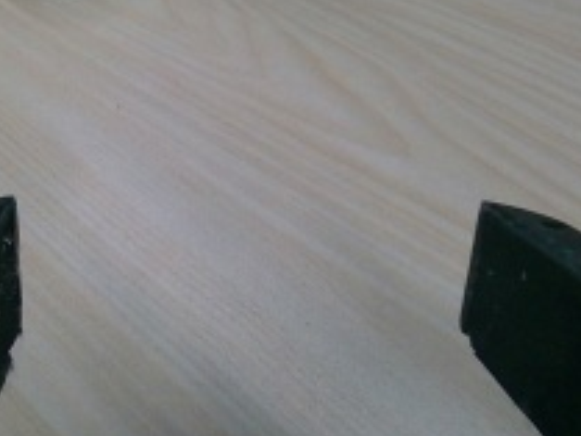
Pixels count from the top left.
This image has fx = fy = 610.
- depth of point column 271, row 84: 8.1 inches
- farthest of point column 540, row 115 and point column 101, row 154: Point column 540, row 115
- range point column 276, row 223 to point column 532, row 181: 3.2 inches
